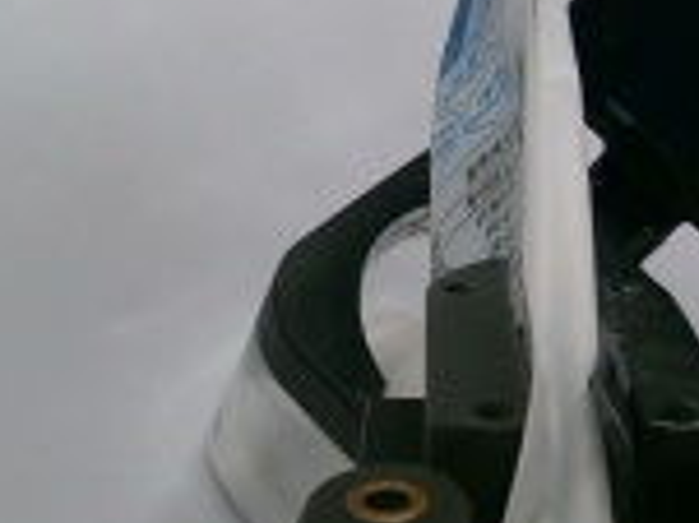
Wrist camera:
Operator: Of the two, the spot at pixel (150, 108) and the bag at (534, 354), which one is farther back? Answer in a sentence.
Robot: Of the spot at pixel (150, 108) and the bag at (534, 354), the one farther from the camera is the spot at pixel (150, 108).
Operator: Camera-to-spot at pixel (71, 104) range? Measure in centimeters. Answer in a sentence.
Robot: The camera's distance to the spot at pixel (71, 104) comes out to 29.4 centimetres.
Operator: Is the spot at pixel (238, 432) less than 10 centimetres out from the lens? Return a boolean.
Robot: False
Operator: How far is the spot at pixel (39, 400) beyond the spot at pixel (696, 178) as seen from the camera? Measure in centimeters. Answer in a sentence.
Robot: In this image, the spot at pixel (39, 400) is behind the spot at pixel (696, 178) by roughly 3.9 centimetres.
